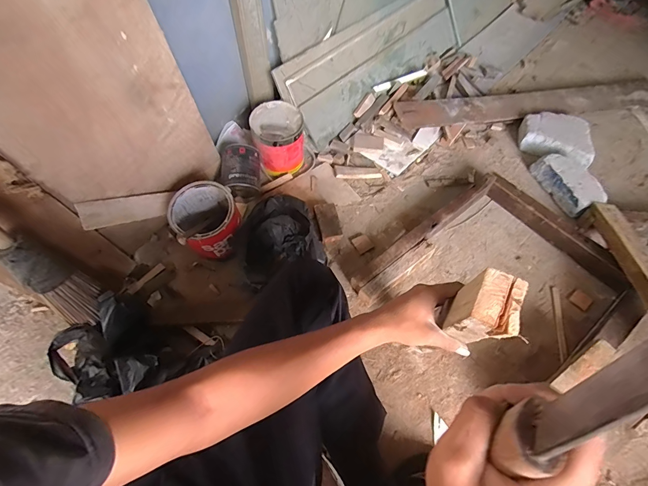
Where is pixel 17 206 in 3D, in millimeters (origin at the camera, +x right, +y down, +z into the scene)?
(-572, -69, 617)

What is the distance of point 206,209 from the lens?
2.916ft

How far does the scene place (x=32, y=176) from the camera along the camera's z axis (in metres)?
0.65

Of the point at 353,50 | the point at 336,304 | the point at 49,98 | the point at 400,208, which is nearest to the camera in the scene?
the point at 336,304

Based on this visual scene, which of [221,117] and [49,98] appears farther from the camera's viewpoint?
[221,117]

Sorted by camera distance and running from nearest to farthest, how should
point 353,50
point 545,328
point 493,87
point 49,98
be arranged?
point 49,98, point 545,328, point 353,50, point 493,87

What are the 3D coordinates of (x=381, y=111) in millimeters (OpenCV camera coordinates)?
(199, -455, 1146)

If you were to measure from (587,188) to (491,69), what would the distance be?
0.64m

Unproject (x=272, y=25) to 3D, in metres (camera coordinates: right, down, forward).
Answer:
(-0.144, -0.611, 0.929)

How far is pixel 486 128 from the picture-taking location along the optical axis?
1149mm

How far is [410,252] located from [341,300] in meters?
0.33

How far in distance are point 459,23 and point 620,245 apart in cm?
112.8

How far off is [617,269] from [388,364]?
618mm

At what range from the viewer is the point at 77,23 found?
22.46 inches

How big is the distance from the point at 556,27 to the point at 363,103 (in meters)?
1.13

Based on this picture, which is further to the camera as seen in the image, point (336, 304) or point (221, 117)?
point (221, 117)

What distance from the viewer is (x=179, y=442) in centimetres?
30.7

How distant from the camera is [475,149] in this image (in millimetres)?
1113

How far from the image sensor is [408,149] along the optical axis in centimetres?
109.5

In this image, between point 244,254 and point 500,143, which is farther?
point 500,143

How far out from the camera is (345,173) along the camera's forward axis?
1035 millimetres

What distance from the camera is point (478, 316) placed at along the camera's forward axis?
0.33m

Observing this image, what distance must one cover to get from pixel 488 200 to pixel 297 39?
755mm
